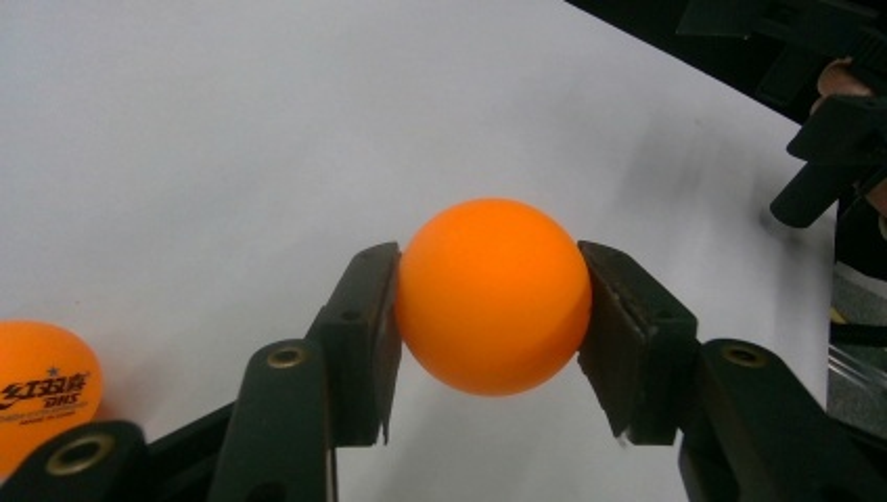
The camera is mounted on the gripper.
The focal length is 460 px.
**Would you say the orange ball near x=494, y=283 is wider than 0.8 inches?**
Yes.

